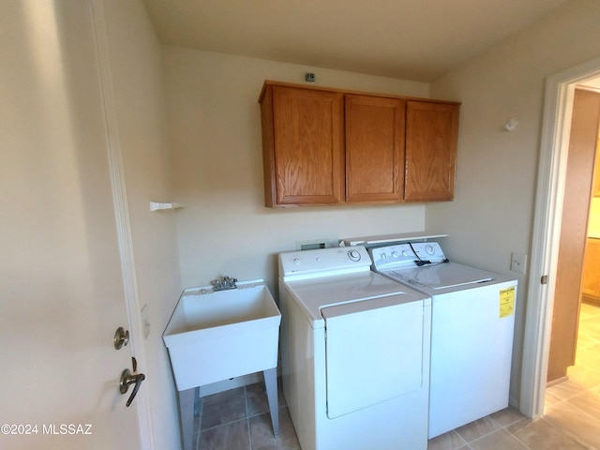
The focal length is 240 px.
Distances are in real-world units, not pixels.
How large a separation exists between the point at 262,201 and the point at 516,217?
179cm

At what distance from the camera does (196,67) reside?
1.65 meters

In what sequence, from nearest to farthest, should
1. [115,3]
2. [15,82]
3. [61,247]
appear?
[15,82] → [61,247] → [115,3]

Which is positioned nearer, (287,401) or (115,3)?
(115,3)

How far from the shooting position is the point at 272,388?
1.48m

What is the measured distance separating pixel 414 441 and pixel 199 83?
2630mm

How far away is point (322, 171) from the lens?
1.65 metres

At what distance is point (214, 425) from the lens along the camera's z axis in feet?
5.33

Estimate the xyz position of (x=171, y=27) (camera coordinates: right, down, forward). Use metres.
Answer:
(-0.77, -1.19, 1.43)

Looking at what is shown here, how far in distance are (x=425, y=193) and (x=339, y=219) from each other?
0.72 metres

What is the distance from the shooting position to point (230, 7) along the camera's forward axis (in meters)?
1.30

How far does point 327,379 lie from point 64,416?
0.98m

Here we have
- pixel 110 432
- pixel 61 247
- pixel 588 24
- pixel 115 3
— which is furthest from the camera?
pixel 588 24

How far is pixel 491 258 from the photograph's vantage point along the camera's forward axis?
1.77 metres

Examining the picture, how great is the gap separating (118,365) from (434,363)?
5.04ft

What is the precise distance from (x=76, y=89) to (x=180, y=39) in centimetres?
126

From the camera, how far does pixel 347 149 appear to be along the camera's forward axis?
168 cm

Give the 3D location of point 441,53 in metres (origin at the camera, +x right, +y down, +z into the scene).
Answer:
(1.04, -1.26, 1.76)

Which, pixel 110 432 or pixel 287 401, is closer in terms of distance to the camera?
pixel 110 432

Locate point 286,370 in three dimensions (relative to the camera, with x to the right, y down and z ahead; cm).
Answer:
(-10, 103, 168)

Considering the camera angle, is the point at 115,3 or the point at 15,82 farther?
the point at 115,3

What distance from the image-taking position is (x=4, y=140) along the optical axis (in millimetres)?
397

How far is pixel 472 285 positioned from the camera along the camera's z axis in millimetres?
1481
